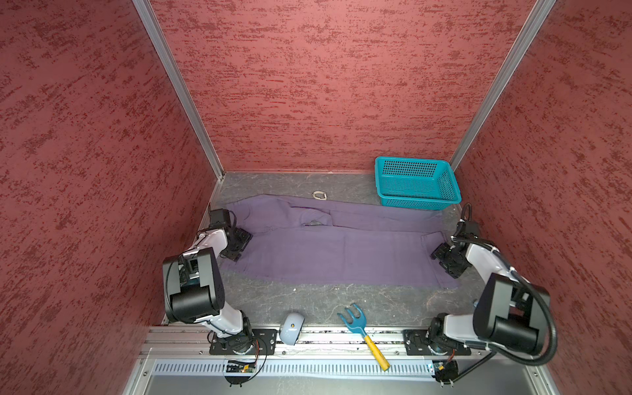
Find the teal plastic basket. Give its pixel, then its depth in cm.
(423, 183), 120.2 cm
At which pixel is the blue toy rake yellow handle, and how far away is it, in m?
(359, 324), 0.772 m
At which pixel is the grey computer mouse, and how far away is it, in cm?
(291, 326), 69.8 cm
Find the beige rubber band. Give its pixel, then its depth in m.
(319, 196), 1.147 m
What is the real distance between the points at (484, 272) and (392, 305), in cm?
37.9
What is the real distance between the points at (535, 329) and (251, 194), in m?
1.06
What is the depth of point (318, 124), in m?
1.04
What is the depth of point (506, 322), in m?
0.43
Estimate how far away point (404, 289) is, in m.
0.87
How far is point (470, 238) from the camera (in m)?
0.64
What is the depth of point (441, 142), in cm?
113.0
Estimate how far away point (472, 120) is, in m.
1.03
